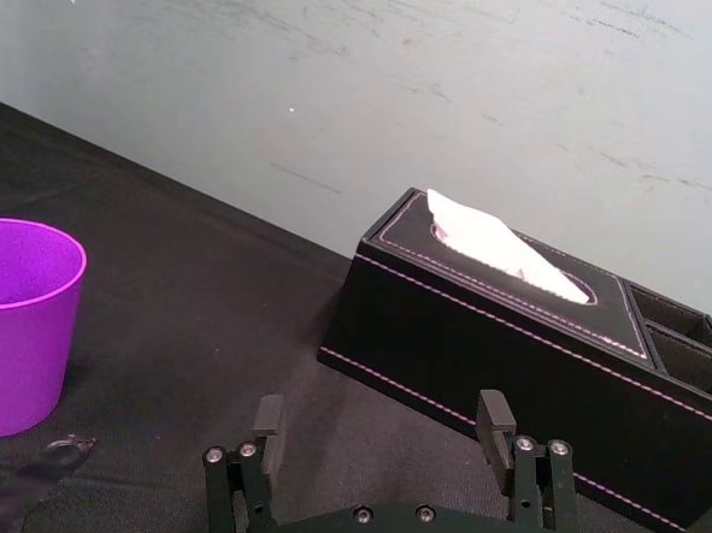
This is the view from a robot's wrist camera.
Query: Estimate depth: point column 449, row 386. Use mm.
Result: 288
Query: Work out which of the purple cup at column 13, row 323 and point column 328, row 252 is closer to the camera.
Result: purple cup at column 13, row 323
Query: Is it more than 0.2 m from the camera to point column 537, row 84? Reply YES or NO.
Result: YES.
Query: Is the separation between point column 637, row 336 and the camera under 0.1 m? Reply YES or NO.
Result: NO.
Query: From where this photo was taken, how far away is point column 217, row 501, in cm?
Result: 14.2
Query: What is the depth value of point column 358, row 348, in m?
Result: 0.300
